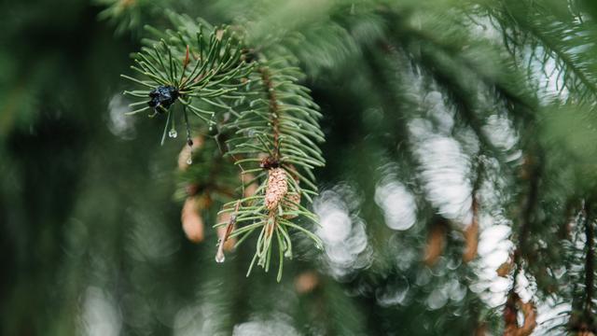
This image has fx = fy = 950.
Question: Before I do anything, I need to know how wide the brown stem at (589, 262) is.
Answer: 5 mm

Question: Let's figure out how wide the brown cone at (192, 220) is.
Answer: 11 mm

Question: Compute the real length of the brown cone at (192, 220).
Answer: 23 mm

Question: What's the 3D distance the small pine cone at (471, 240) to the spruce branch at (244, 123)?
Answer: 173 mm

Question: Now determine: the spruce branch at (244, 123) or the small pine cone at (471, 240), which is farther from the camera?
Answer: The small pine cone

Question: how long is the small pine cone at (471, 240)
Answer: 27 mm

